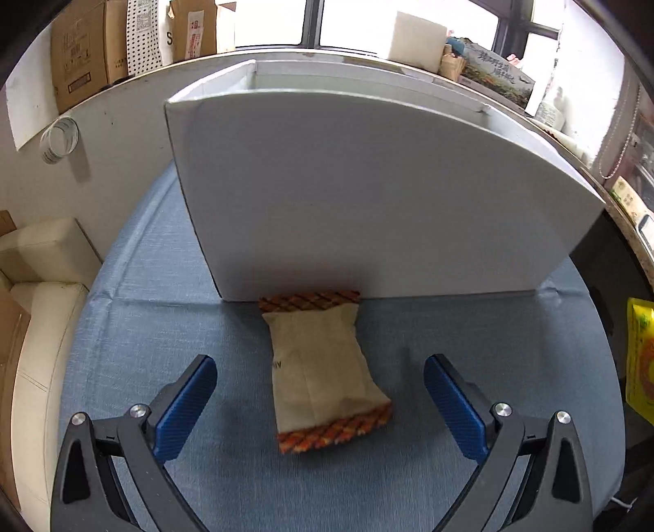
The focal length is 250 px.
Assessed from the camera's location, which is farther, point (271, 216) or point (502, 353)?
point (502, 353)

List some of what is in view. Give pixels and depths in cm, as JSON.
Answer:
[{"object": "blue tablecloth", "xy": [134, 352], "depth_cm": 12.1}, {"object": "tan snack packet", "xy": [322, 370], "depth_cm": 11.1}, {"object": "white box", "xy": [367, 196], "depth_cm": 9.5}]

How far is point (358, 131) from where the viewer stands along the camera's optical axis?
7.2 centimetres

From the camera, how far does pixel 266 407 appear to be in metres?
0.117

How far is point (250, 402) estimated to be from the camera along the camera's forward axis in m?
0.118

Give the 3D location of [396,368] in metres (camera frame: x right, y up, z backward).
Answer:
(0.043, -0.049, -0.136)

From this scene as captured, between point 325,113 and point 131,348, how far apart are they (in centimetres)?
16.5

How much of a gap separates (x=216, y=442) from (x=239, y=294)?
0.087 m

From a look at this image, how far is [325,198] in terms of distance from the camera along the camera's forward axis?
9.5 centimetres

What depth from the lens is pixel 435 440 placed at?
11.1 cm

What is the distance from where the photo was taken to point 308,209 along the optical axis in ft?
0.325

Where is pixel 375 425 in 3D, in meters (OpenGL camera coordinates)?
(0.026, -0.070, -0.109)

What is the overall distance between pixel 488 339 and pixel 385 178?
0.141 meters

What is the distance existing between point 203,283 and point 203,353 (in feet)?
0.164

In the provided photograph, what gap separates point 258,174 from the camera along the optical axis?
0.272 feet

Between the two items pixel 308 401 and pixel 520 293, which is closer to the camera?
pixel 308 401

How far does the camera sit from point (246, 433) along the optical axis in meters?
0.108

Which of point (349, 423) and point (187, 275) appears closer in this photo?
point (349, 423)
